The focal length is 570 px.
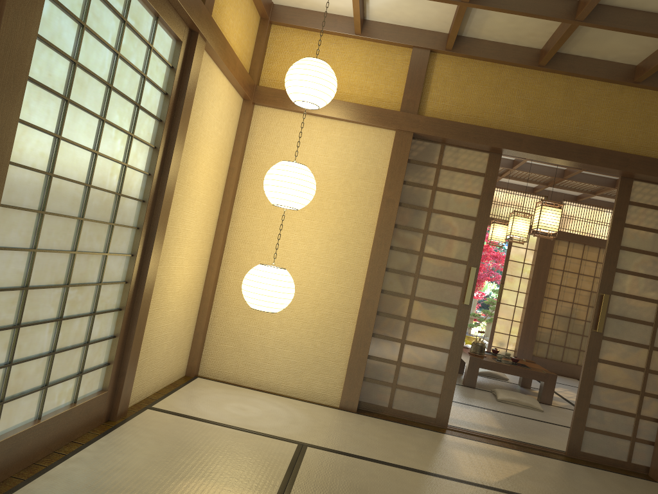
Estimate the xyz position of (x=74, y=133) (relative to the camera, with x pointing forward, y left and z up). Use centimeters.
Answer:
(233, 104, 46)

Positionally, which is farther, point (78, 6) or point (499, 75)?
point (499, 75)

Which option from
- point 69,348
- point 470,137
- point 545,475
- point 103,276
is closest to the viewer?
point 69,348

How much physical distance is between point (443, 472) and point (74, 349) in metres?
2.20

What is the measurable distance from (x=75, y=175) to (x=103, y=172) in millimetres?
227

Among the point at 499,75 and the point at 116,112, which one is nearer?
the point at 116,112

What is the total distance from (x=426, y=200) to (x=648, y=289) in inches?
73.1

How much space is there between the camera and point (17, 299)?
2173 mm

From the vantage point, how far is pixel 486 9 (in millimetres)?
3680

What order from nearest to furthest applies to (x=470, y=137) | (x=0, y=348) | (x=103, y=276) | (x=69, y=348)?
(x=0, y=348) < (x=69, y=348) < (x=103, y=276) < (x=470, y=137)

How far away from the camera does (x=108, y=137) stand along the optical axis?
8.53 ft

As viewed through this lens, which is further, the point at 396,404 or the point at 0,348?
the point at 396,404

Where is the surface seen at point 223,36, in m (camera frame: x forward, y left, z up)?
(3.57, 0.66, 1.32)

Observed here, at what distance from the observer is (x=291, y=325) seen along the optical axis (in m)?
4.53

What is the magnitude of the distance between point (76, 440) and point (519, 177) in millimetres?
7604

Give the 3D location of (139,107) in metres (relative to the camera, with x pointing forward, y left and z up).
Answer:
(2.82, 0.94, 0.69)

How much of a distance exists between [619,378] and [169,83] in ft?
12.8

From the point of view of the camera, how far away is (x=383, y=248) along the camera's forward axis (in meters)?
4.45

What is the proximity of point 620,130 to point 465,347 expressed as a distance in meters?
3.78

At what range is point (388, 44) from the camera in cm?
456

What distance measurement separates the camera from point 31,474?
2372mm

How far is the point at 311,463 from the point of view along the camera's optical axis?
3.13 meters

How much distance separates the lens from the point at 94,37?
233 centimetres
